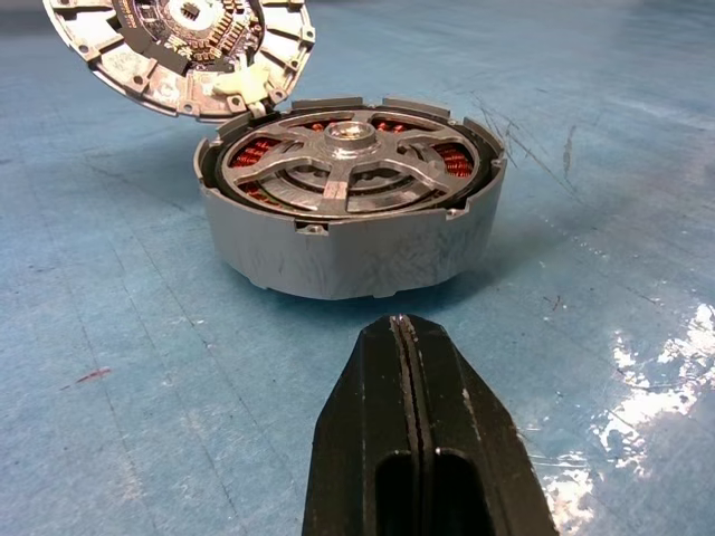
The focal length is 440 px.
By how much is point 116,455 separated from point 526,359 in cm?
10.4

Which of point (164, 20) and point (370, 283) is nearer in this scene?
point (370, 283)

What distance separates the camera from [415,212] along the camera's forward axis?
0.115 m

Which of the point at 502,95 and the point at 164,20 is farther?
the point at 502,95

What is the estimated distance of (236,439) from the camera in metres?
0.101

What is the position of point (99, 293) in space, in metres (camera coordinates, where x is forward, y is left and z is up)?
(0.138, 0.081, -0.007)

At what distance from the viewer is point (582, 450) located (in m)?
0.100

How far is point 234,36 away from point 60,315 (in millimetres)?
116

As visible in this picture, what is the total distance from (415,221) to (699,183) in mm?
162

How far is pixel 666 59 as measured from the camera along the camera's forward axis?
355 mm

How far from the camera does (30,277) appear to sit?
0.143m

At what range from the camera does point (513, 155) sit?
0.215 metres

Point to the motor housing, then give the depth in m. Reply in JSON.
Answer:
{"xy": [335, 251], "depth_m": 0.113}

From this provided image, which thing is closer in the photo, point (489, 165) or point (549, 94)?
point (489, 165)

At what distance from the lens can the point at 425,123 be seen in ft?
0.528

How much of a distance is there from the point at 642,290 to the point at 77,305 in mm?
178

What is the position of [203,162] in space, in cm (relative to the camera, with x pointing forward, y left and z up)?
(13.7, 4.8, 3.4)

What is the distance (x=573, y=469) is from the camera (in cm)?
9.7
